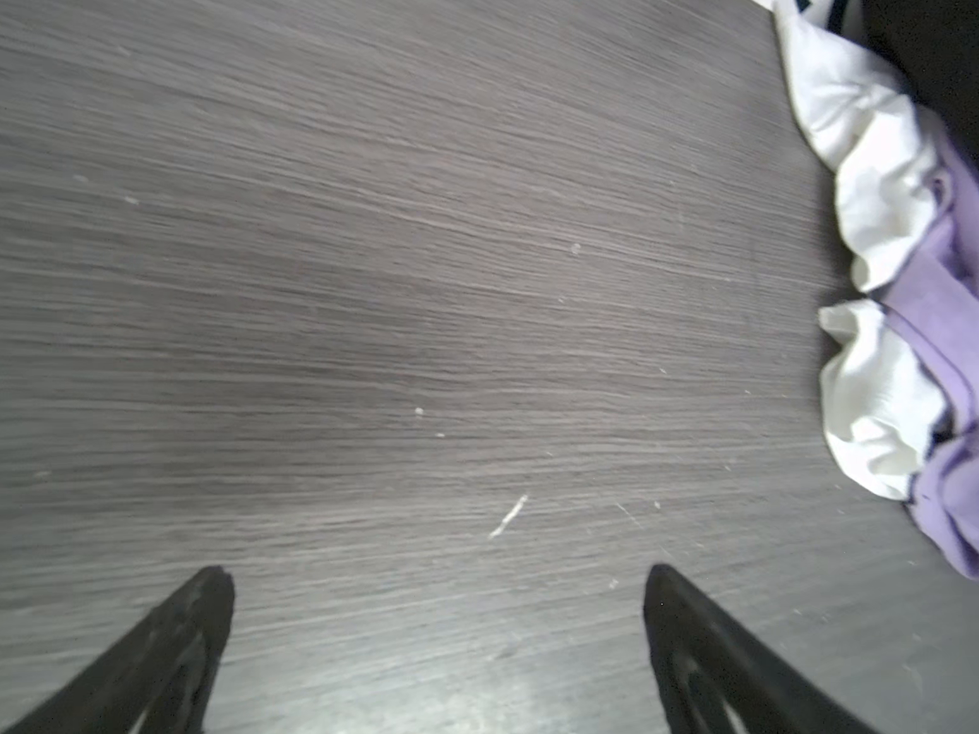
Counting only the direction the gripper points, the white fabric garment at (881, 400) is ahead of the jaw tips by 5.3 in.
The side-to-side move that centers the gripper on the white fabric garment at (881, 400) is 10.1 in to the right.
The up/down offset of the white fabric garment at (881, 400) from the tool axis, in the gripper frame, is 1.6 in down.
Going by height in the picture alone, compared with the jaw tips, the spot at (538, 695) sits lower.
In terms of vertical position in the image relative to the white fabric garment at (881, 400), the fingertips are further down.
